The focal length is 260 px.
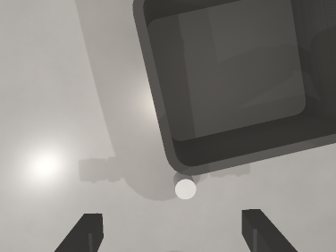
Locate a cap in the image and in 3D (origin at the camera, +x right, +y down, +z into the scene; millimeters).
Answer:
(184, 186), at (14, 49, 215)

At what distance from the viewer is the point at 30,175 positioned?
230 mm

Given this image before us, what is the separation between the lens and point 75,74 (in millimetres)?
217

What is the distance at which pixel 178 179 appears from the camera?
220 mm

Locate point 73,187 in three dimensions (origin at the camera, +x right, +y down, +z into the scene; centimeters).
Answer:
(-8.4, 5.4, 23.3)

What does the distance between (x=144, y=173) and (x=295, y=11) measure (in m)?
0.19

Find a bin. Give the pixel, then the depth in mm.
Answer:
(259, 56), 219 mm

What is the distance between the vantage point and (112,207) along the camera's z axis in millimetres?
238

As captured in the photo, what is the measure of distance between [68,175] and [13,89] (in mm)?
86

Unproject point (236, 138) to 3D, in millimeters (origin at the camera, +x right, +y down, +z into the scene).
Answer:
(52, 10, 198)

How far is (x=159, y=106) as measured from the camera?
0.502 ft

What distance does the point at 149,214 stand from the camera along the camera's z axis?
0.792 feet

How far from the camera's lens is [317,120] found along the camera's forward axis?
199 millimetres

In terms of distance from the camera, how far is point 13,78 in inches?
8.46
